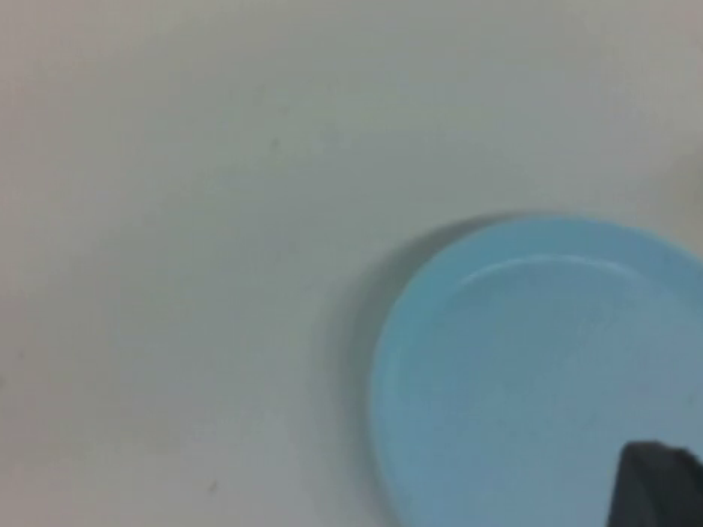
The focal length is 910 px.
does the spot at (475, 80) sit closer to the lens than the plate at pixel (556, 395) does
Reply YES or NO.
NO.
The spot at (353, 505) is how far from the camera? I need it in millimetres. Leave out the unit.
350
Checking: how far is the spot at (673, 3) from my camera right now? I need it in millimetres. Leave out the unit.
544
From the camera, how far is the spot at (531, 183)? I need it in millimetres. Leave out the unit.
454
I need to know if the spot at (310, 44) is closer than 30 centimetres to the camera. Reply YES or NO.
NO.
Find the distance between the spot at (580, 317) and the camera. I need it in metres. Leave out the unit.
0.403
